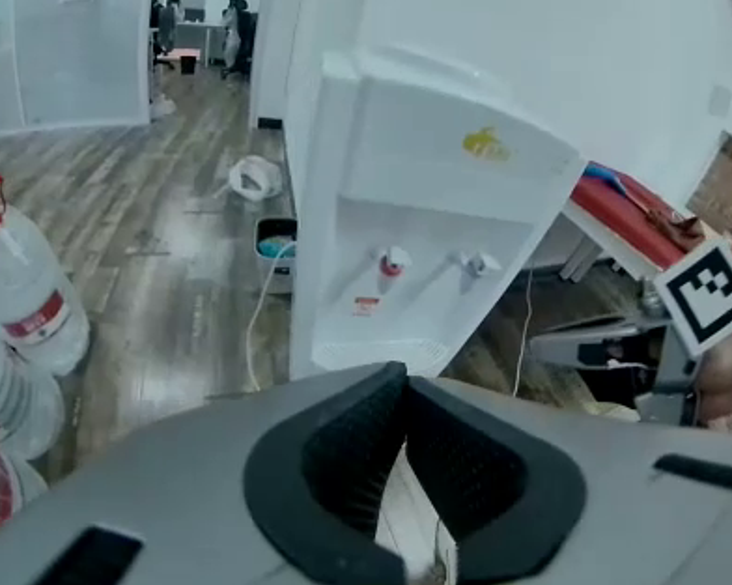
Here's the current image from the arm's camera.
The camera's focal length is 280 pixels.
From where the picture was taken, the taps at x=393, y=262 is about 27.7 cm away.
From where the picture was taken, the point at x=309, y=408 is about 7.7 cm away.
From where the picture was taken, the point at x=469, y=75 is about 21.5 cm away.
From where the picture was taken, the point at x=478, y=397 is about 9.2 cm away.
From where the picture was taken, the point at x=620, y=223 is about 38.2 cm away.
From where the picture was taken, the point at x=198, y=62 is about 326.0 cm away.
